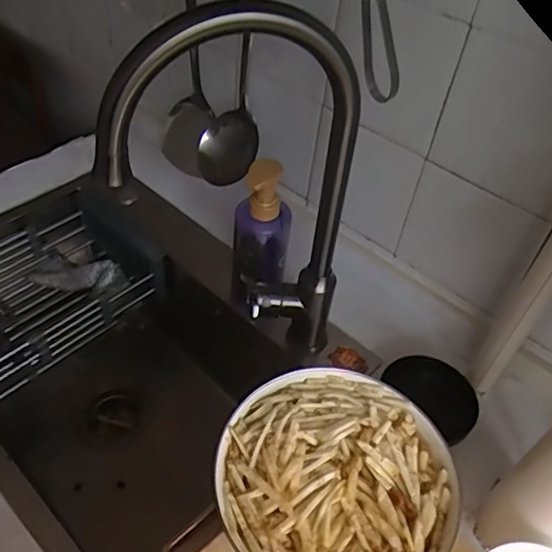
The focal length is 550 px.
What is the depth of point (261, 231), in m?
0.636
